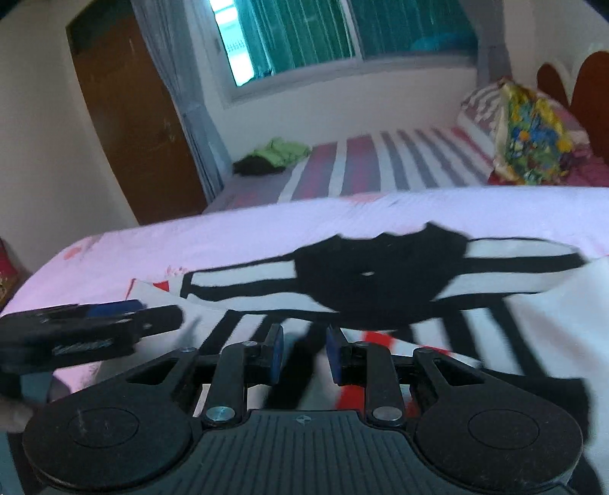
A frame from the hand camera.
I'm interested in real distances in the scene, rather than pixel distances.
Pixel (179, 41) and pixel (480, 288) sit about 2.2 meters from each other.
Pixel (179, 41) appears at a camera distance of 1.4 meters.
Of pixel (397, 109) and pixel (145, 388), the one nearer the lens is pixel (145, 388).
The estimated distance from pixel (87, 77) to pixel (153, 182) is 1.1 meters.
Subtracting the depth of pixel (480, 288) from that of pixel (153, 182) gives 1.8 meters.
The vector from pixel (397, 109) to pixel (129, 131) has a length of 1.9 meters.
